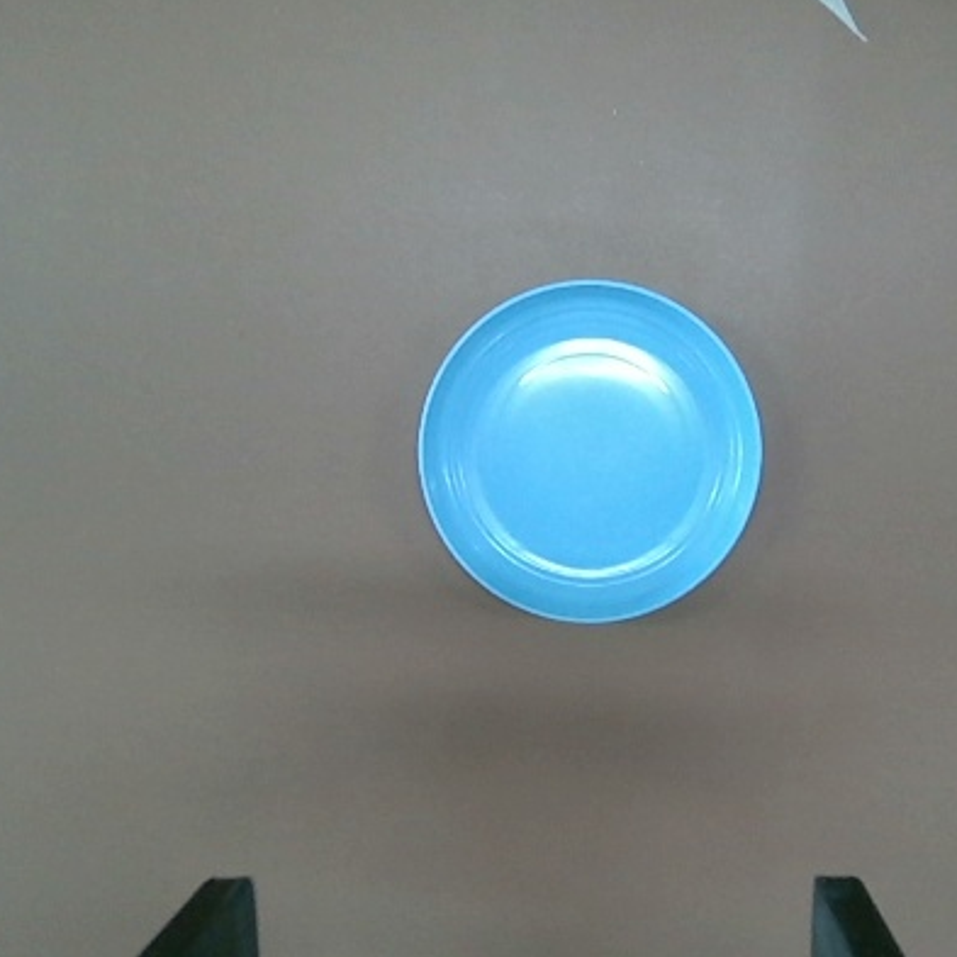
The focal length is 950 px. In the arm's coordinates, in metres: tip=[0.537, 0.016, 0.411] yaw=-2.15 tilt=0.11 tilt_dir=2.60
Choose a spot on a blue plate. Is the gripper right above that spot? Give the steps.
Blue plate: pixel (592, 434)
Going straight down, the gripper lands at: (576, 511)
Offset right in the picture ≈ 0.010 m
Offset up in the picture ≈ 0.046 m
Picture right, in the arm's axes = (cos(yaw), sin(yaw)) = (cos(-2.15), sin(-2.15)) = (-0.547, -0.837)
Picture up, in the arm's axes = (-sin(yaw), cos(yaw)) = (0.837, -0.547)
Move = offset right × picture right + offset up × picture up = 0.010 × (-0.547, -0.837) + 0.046 × (0.837, -0.547) = (0.033, -0.034) m
New position = tip + move = (0.537, 0.016) + (0.033, -0.034) = (0.570, -0.018) m
Length of the move = √(0.033² + (-0.034)²) = 0.047 m
Lined up (within 0.02 m)? 0.047 ≥ 0.02, so no
